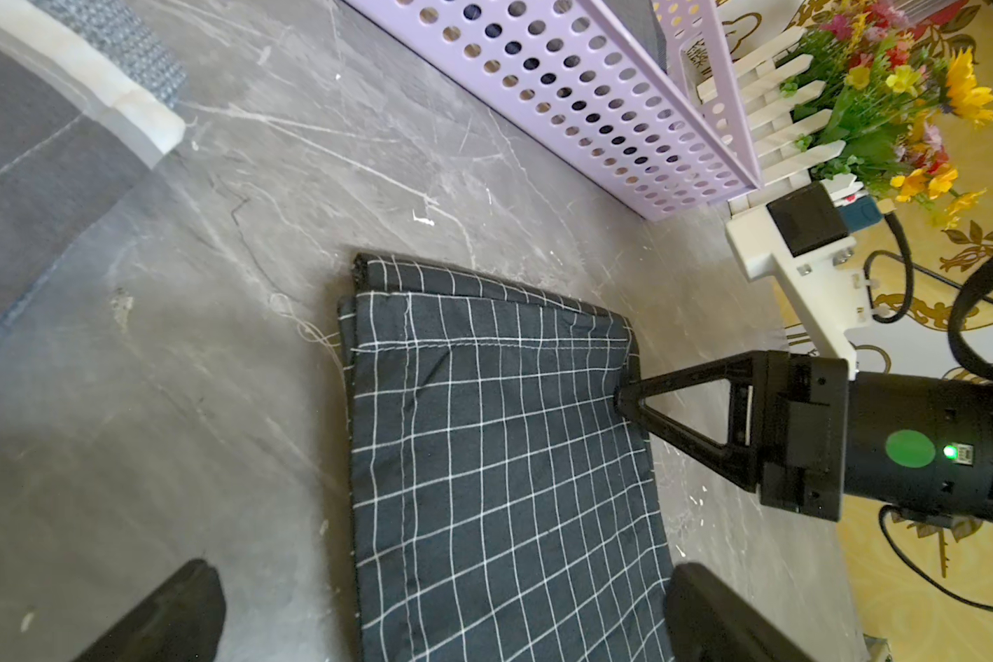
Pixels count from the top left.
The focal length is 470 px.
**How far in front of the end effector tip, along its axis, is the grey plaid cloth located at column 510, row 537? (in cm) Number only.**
7.9

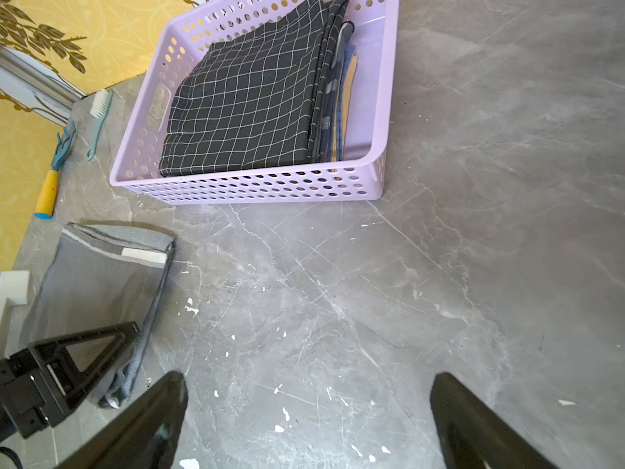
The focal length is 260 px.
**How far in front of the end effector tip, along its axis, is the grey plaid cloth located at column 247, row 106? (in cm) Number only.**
27.9

